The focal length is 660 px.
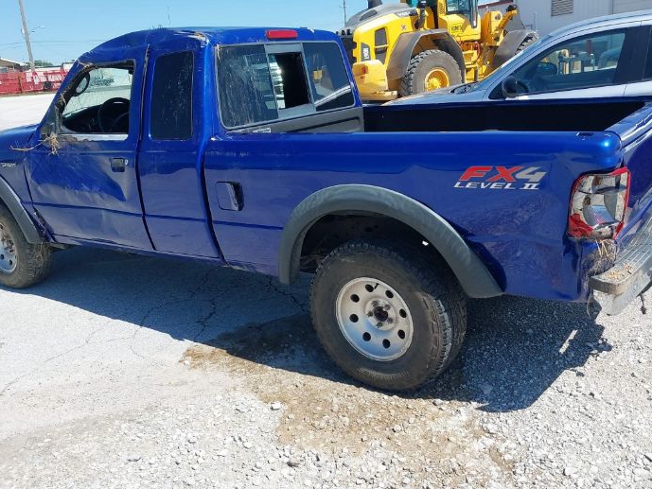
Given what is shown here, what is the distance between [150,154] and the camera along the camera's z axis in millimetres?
4140

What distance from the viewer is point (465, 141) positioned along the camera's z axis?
302 cm

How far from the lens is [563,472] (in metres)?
2.90

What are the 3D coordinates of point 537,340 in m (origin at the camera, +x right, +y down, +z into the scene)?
(1.29, 0.59, 4.06)

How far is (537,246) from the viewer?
2.97 meters

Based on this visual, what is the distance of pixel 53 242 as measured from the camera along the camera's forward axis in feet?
17.3

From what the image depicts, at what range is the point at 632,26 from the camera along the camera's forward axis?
589cm

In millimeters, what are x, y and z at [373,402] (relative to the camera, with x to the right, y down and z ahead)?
(254, 850, 3553)

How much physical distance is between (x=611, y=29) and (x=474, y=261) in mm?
3943

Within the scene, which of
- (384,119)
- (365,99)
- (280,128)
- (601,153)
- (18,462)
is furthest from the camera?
(365,99)

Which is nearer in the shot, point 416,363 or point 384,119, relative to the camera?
point 416,363

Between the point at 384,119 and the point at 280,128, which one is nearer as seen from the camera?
the point at 280,128

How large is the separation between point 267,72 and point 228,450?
2.39 m

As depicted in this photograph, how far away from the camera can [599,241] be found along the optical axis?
2.88 m

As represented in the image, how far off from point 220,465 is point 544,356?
1979mm

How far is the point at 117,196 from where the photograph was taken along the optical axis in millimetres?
4461

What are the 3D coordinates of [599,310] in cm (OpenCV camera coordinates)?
(125, 30, 305)

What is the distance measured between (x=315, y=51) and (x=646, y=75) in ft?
9.99

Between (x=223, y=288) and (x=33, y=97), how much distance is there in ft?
130

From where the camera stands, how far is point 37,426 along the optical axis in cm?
359

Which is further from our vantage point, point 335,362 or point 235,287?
point 235,287

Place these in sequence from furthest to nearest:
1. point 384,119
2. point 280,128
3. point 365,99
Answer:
point 365,99, point 384,119, point 280,128

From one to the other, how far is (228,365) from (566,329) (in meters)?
2.12
